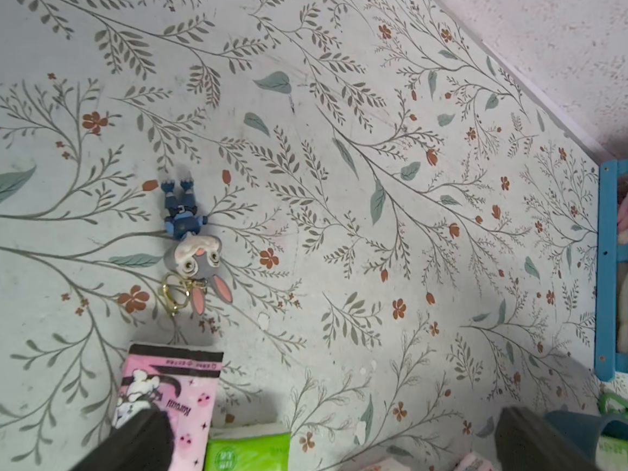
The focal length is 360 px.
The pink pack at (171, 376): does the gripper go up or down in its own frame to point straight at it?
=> down
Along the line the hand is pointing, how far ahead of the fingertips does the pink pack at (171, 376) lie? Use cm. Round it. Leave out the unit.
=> 8
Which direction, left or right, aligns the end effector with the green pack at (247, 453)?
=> left
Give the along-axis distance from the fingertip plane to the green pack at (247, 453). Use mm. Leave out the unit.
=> 75
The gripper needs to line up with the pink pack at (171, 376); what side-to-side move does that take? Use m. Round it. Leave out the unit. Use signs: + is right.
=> -0.10
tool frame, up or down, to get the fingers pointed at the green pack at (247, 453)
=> down
